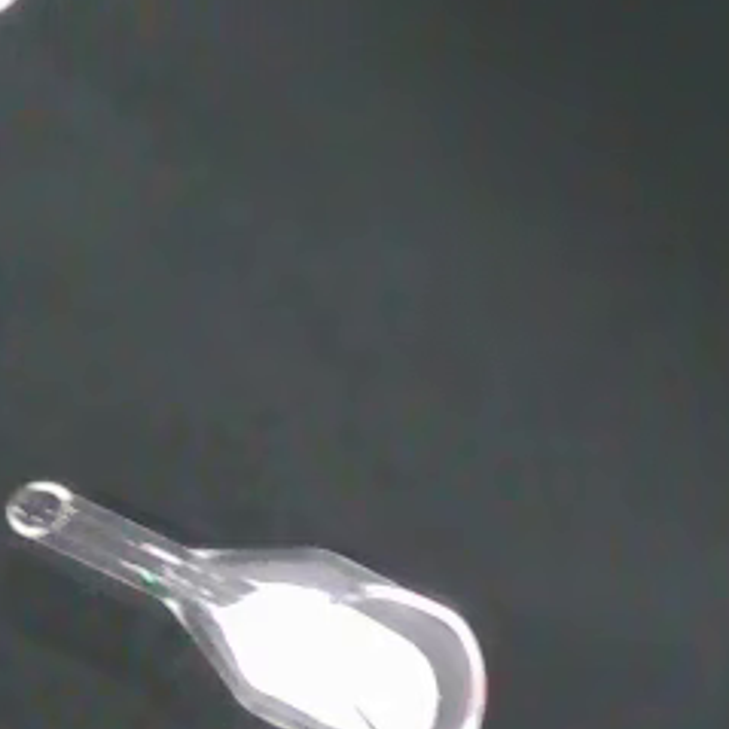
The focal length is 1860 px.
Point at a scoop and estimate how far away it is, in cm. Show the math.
Position in the image: (279, 639)
Endpoints: (10, 496), (479, 723)
Span in pixels = sqrt((479 - 10)**2 + (723 - 496)**2) = 521 px
True span ~ 10.9 cm
Depth = focal length * true span / span in pixels = 1860 * 10.9 / 521 = 38.9 cm
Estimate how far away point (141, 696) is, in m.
0.37
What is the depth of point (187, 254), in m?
0.41
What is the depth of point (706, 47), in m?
0.51
